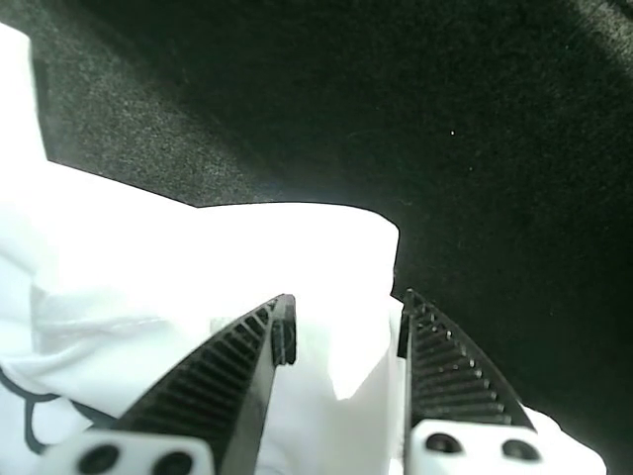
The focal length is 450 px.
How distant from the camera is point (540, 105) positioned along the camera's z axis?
0.147 meters

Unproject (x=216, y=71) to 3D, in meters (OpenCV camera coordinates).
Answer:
(-0.031, -0.051, 0.144)

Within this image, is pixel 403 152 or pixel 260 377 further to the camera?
pixel 403 152

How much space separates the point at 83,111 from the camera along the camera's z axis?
14.8 centimetres

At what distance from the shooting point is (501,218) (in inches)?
6.18

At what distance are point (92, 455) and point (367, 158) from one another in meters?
0.113

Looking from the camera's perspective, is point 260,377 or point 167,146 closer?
point 260,377

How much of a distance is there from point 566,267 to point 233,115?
0.128 m

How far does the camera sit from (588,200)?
15.5 centimetres

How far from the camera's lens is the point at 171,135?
14.9 cm

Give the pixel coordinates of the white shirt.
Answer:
(198,267)

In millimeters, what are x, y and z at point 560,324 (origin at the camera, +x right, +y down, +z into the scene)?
(92, 34, 168)

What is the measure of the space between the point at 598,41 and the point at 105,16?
0.155m

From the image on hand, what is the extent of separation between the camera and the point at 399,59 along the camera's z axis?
0.143 m

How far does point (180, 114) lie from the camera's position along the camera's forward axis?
0.148 meters

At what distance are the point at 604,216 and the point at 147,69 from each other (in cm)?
16.1

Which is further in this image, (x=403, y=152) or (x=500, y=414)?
(x=403, y=152)

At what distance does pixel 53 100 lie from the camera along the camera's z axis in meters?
0.147
